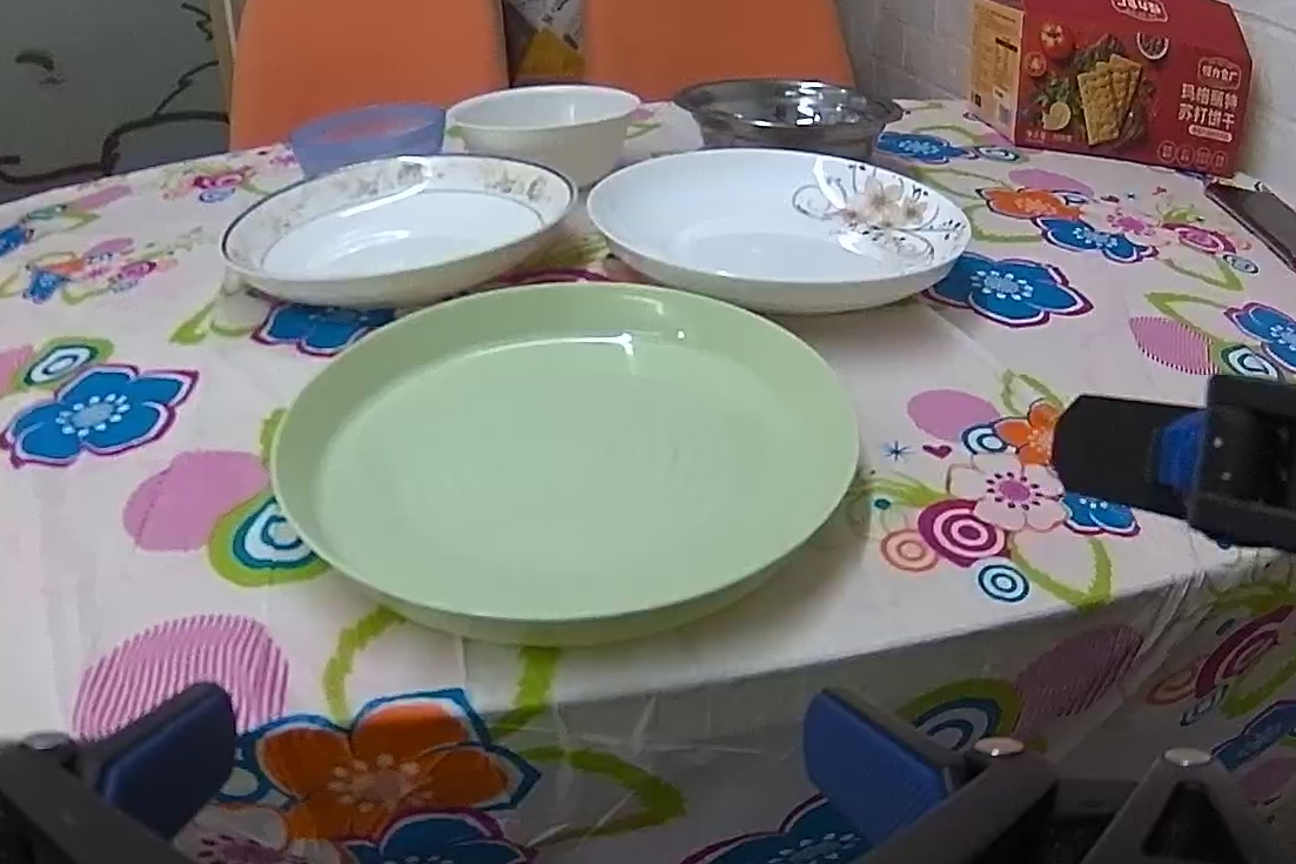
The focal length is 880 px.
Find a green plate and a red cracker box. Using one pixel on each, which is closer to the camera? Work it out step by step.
Green plate: pixel (570, 464), depth ~ 27.7 cm
Red cracker box: pixel (1092, 55), depth ~ 50.7 cm
Depths: 27.7 < 50.7
Closer to the camera: green plate
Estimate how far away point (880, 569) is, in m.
0.228
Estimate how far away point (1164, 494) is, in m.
0.108
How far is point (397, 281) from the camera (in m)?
0.343
